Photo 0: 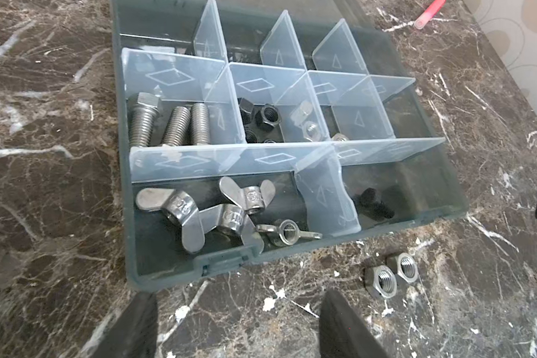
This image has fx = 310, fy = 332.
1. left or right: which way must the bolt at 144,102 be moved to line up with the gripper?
Right.
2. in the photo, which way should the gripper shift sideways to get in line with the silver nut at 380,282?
Right.
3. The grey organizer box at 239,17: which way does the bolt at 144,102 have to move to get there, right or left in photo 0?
Right.
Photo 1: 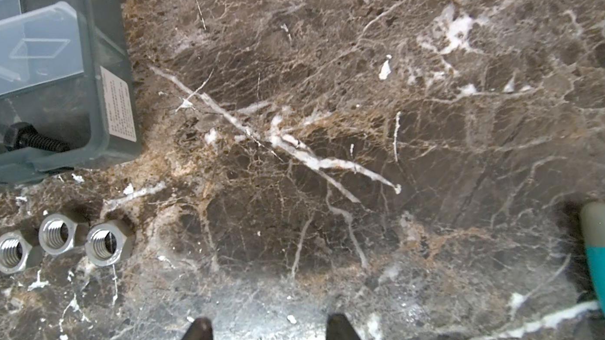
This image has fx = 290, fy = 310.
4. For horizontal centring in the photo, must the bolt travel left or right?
Right.
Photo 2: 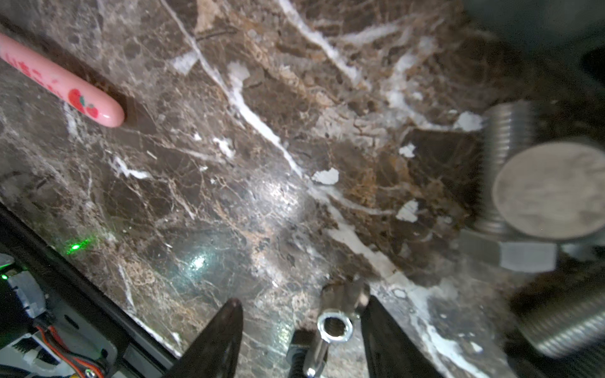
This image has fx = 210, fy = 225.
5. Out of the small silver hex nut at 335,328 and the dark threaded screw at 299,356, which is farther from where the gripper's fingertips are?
The dark threaded screw.
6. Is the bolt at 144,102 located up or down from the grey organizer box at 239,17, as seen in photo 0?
Down.
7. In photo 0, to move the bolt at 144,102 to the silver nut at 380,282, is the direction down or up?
Down.
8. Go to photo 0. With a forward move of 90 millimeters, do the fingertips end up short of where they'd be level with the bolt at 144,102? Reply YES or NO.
YES.
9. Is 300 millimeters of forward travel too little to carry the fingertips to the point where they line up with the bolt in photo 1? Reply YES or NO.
NO.
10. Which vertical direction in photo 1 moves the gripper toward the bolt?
Up.
